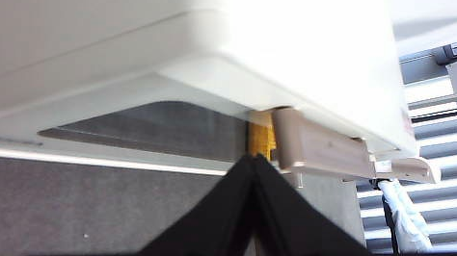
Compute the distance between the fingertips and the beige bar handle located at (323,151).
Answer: About 10.0 cm
